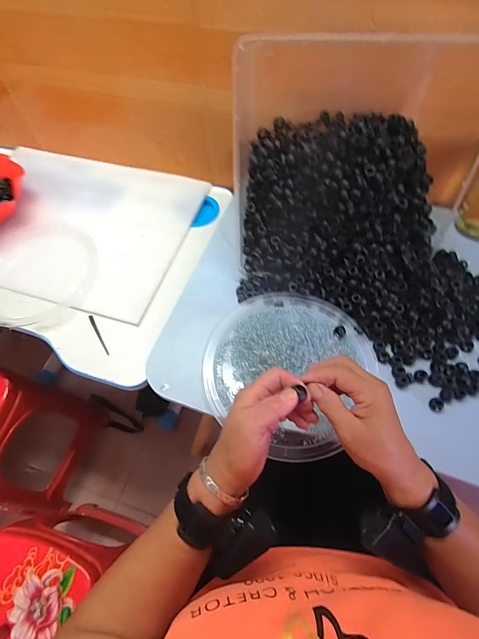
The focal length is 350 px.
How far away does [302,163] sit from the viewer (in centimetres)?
53.0

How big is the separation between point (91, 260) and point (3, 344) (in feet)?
2.857

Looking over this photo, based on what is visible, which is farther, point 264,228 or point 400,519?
point 264,228

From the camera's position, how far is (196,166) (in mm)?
756

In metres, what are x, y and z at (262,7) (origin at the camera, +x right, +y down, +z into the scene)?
(0.033, -0.444, 0.494)

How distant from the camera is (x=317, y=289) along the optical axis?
534mm

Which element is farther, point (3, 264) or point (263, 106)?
point (3, 264)

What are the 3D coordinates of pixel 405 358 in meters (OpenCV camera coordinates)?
(0.235, 0.056, 0.492)

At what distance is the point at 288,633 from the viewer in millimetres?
240

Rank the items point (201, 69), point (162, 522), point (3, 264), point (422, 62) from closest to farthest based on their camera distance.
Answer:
1. point (162, 522)
2. point (422, 62)
3. point (201, 69)
4. point (3, 264)

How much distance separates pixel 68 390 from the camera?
3.946ft

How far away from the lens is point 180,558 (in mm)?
320

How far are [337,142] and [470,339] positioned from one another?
13.60 inches

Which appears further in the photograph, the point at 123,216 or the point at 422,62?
the point at 123,216

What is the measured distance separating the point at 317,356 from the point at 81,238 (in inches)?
21.02

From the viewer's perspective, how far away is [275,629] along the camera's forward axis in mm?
244

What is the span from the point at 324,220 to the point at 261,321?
180mm

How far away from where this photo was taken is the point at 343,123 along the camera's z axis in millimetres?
521

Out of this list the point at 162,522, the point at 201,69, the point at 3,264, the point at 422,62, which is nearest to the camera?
the point at 162,522

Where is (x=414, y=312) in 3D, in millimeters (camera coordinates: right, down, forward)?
(252, -9, 502)

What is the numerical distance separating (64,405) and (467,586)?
1.173 meters

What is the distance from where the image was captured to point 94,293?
2.108 ft

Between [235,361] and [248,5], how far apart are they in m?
0.509
